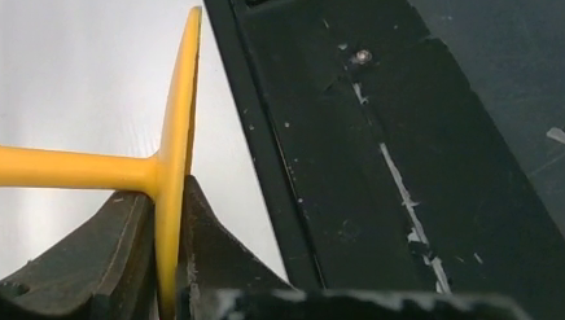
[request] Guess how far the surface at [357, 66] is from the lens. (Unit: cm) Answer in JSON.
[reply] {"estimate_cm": 41.8}
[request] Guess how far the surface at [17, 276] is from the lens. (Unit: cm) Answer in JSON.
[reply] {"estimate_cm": 7.7}
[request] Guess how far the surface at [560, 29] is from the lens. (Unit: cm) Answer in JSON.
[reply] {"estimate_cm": 41.9}
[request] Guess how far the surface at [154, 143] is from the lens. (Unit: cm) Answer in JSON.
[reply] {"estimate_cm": 40.3}
